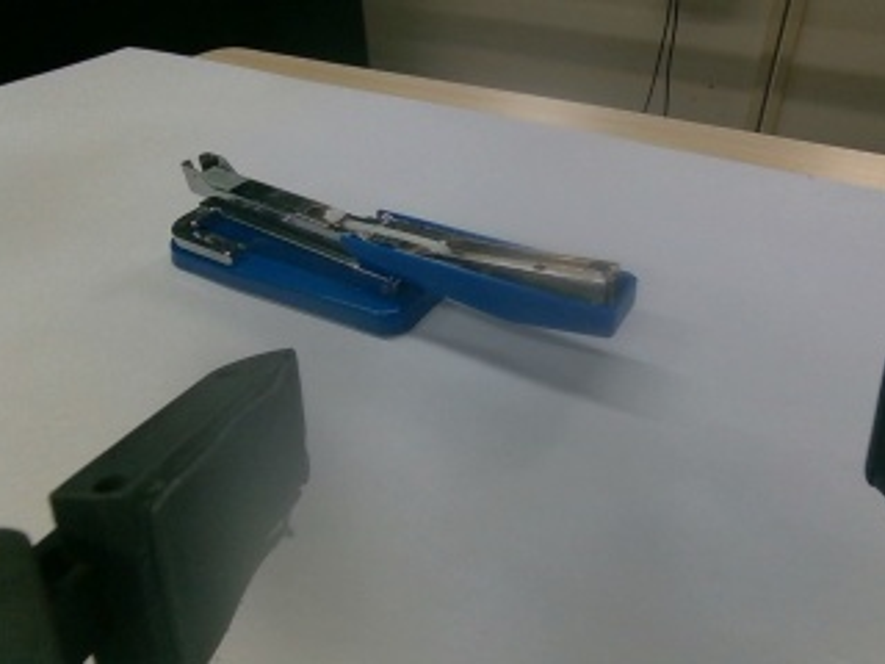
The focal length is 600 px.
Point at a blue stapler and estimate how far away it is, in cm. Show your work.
Position in the image: (360, 269)
Edge pixels: (381, 333), (412, 218)
Size in the image = √((412 - 381)² + (333 - 218)²) = 119 px
True size ≈ 4.7 cm
Distance = focal length × true size / size in the image = 600 × 4.7 / 119 = 23.7 cm
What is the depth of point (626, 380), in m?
0.215
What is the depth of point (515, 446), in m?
0.193
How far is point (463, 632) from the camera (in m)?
0.149
